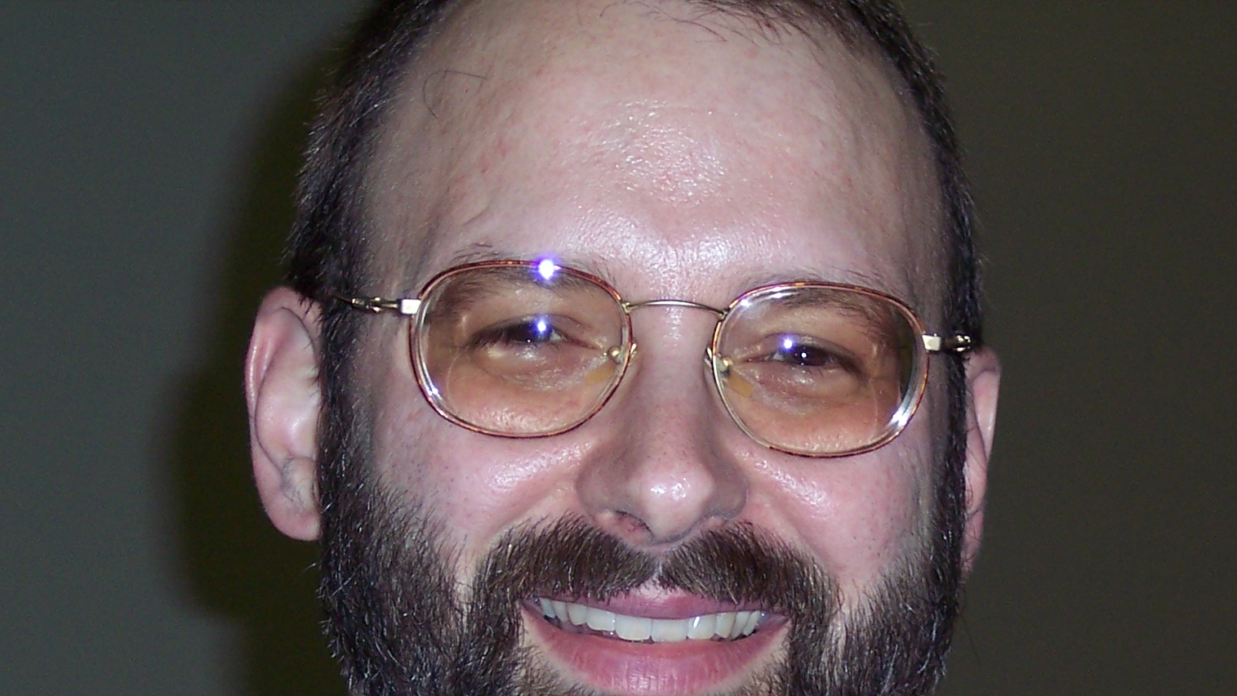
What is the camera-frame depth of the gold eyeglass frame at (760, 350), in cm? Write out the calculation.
Edge pixels: (338, 298), (974, 342)
Physical span across the view ≈ 16.2 cm
Span in pixels = sqrt((974 - 338)^2 + (342 - 298)^2) = 638 px
Focal length ≈ 5260 px
Depth = focal length * physical span / span in pixels = 5260 * 16.2 / 638 = 133.6 cm
